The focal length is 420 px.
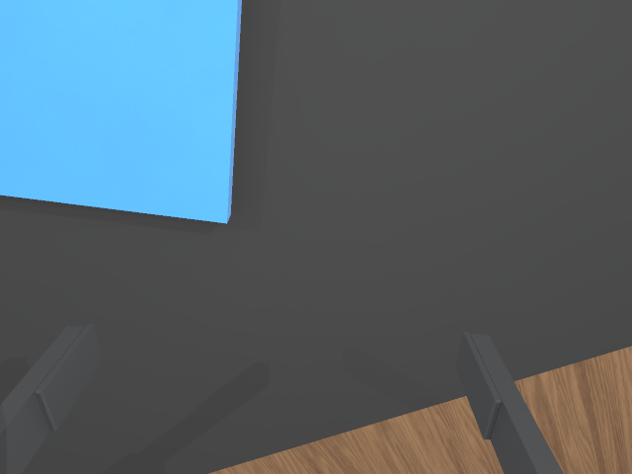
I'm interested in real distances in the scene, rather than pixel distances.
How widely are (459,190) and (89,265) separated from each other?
0.14 meters

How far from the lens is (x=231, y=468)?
1.66 metres

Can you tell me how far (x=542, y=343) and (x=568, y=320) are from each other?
1.5 cm

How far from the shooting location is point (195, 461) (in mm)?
221

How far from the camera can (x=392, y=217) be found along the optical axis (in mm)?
154

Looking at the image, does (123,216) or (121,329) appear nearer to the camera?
(123,216)

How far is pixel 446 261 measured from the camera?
0.16 metres

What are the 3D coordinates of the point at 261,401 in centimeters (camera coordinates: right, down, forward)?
(-2.6, 7.9, 20.0)

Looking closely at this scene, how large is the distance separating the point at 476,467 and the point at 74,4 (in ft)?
6.41

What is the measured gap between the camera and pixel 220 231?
6.16 inches

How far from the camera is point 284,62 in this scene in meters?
0.13

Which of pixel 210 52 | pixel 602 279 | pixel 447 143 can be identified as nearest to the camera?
pixel 210 52

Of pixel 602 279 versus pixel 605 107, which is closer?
pixel 605 107

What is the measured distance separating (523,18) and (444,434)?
1696 mm

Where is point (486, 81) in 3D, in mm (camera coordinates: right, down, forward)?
(54, -49, 131)

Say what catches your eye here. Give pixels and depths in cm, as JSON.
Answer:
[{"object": "tile", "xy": [120, 104], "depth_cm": 12.7}]

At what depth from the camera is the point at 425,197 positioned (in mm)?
150

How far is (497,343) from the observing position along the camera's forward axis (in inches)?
7.19
